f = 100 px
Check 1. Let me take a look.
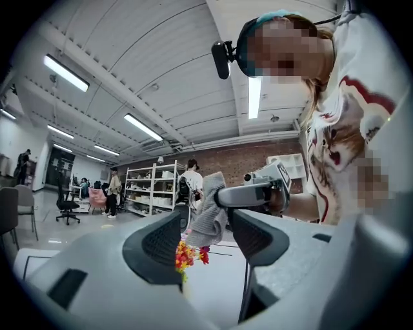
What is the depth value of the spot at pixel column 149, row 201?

approx. 299 cm

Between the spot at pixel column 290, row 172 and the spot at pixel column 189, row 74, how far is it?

approx. 330 cm

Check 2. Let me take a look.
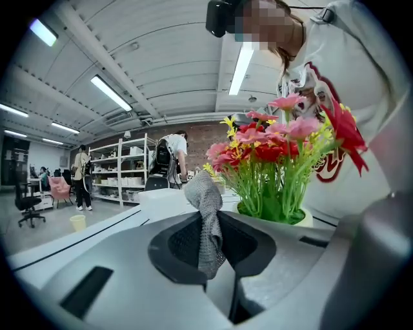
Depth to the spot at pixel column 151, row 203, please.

approx. 22 cm

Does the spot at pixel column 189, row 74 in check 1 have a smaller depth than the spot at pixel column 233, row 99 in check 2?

yes

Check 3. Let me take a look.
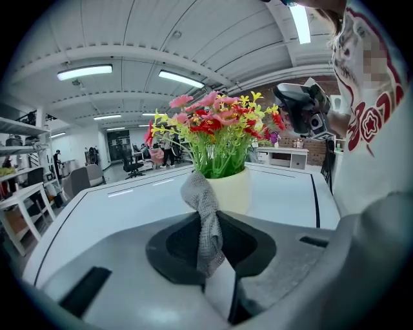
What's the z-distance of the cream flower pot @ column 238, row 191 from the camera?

approx. 14 cm

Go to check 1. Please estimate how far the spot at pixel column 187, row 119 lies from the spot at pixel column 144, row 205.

approx. 366 cm

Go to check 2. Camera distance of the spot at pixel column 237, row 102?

approx. 263 cm

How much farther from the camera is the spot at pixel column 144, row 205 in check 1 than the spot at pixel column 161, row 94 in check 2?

125 cm

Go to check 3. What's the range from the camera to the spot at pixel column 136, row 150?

approx. 468 cm

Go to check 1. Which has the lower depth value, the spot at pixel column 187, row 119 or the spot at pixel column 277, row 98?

the spot at pixel column 277, row 98

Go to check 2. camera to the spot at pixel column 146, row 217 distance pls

approx. 26 cm

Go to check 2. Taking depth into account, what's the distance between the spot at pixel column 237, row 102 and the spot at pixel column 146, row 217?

approx. 333 cm

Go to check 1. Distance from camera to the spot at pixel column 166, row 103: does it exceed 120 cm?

yes

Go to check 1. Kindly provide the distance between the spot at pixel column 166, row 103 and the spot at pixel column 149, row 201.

approx. 311 cm

